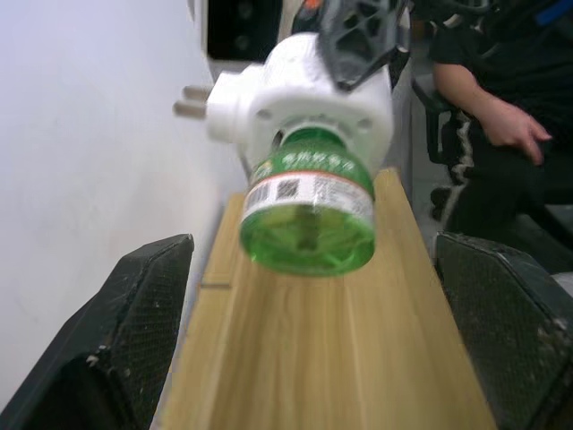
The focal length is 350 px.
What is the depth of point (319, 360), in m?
0.352
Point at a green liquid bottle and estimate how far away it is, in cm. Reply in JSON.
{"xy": [287, 241], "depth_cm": 9.6}
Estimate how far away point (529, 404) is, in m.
0.064
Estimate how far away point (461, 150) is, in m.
0.905
